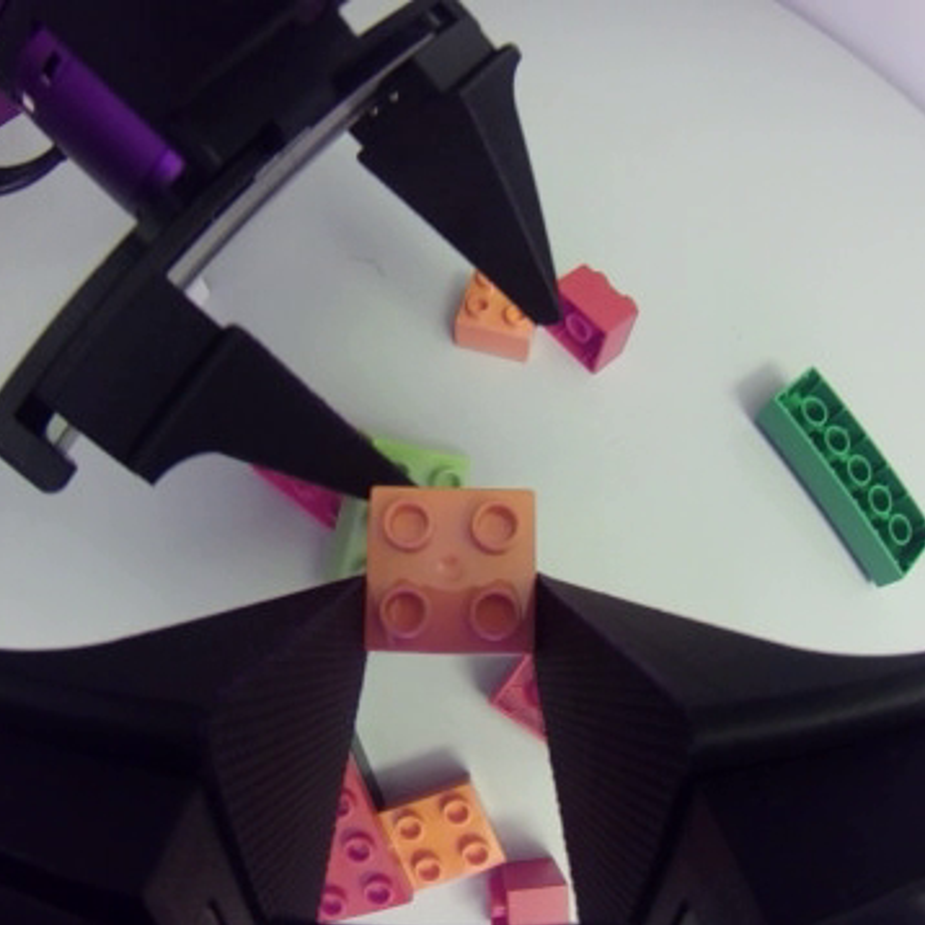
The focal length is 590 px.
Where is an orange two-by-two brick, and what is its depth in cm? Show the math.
Location: (453, 569)
Edges: (365, 571), (536, 571)
Span in pixels = 536 − 365 = 171 px
True span ≈ 3.2 cm
Depth = focal length × true span / span in pixels = 590 × 3.2 / 171 = 11.0 cm
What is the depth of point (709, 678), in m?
0.048
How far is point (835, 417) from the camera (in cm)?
21.6
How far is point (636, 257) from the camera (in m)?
0.272
